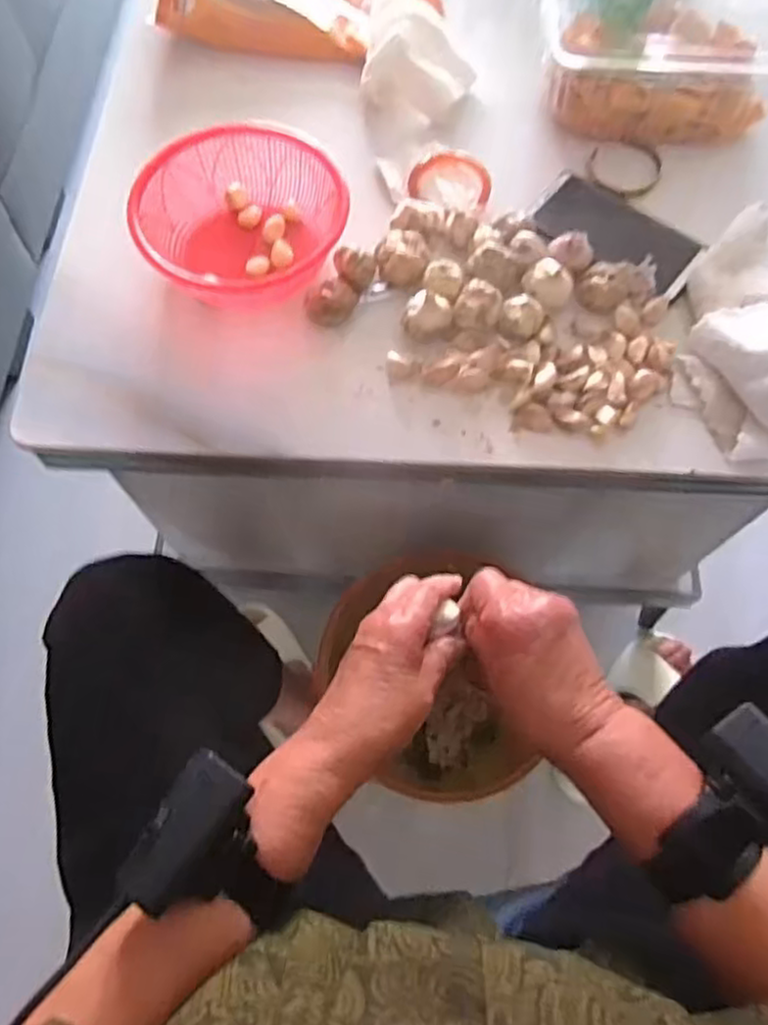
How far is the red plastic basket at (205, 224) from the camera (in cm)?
59.1
